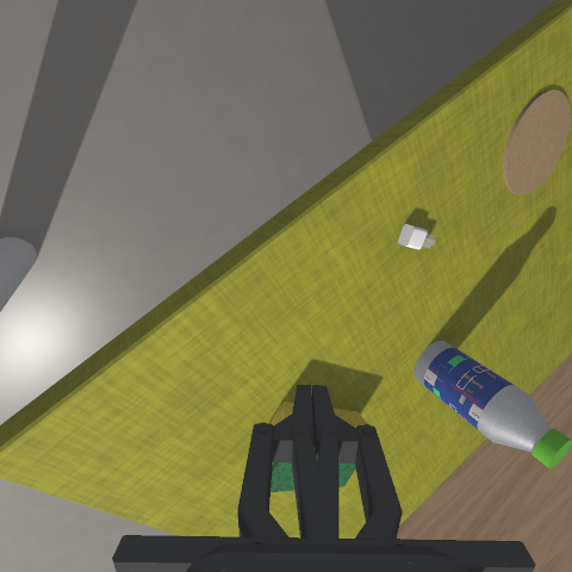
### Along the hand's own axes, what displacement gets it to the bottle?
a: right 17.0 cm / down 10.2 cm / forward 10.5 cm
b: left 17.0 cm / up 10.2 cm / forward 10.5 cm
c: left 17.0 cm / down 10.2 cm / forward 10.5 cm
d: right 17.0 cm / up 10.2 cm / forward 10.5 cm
a: right 17.0 cm / down 10.2 cm / forward 10.5 cm

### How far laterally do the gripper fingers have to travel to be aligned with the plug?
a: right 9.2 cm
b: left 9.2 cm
a: right 9.2 cm

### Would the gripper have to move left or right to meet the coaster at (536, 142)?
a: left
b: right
b: right

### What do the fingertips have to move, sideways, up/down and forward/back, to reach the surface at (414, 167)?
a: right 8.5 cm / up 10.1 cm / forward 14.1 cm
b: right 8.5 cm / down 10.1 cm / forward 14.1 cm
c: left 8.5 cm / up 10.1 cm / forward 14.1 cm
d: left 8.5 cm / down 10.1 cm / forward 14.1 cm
a: right 8.5 cm / up 10.1 cm / forward 14.1 cm

